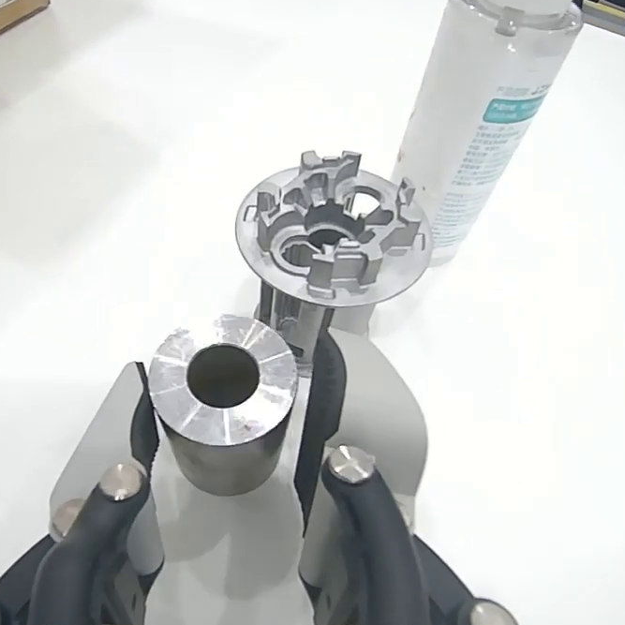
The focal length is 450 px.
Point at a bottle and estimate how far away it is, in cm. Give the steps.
Pixel: (498, 96)
Opposite edges: (441, 20), (556, 79)
Size in pixels = √((556 − 441)² + (79 − 20)²) = 129 px
Physical size ≈ 3.8 cm
Distance = focal length × physical size ÷ size in pixels = 450 × 3.8 ÷ 129 = 13.3 cm
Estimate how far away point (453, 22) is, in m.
0.125
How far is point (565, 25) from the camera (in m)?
0.114
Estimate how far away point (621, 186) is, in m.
0.225
